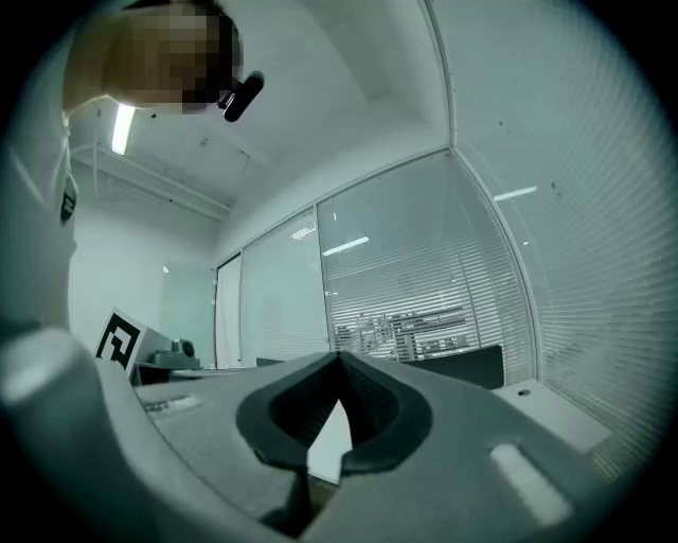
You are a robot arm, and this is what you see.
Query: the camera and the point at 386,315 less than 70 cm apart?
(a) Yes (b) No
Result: (b) No
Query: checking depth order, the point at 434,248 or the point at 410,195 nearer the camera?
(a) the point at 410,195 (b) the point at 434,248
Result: (b) the point at 434,248
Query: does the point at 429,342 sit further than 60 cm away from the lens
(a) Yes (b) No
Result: (a) Yes
